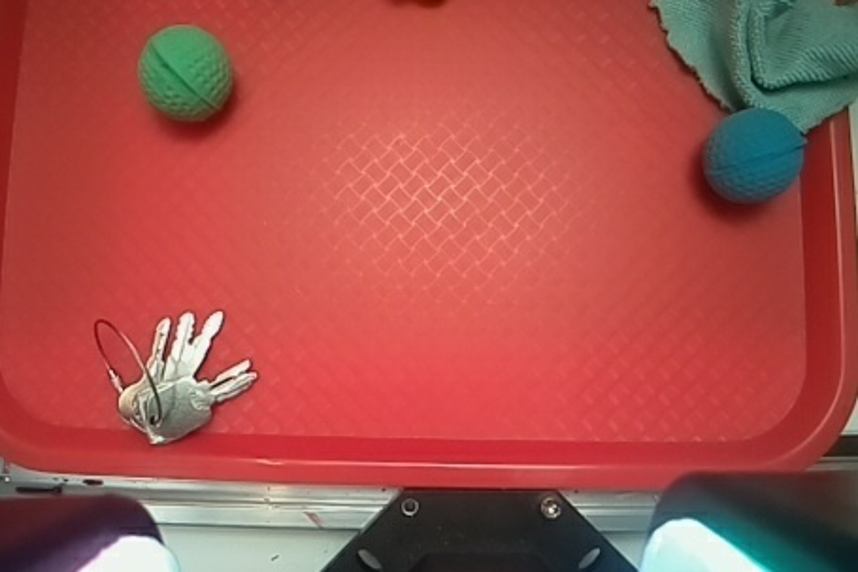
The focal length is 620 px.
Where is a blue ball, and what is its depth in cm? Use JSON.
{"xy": [751, 155], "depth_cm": 24.6}
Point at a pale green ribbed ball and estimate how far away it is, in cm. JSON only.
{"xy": [183, 70], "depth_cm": 25.8}
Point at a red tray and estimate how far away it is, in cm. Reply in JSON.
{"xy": [438, 302], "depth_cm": 28.3}
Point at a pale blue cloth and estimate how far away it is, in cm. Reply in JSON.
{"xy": [772, 27], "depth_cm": 27.2}
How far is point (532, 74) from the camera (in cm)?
28.8
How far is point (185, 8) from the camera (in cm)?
30.1
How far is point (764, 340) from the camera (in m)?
0.27
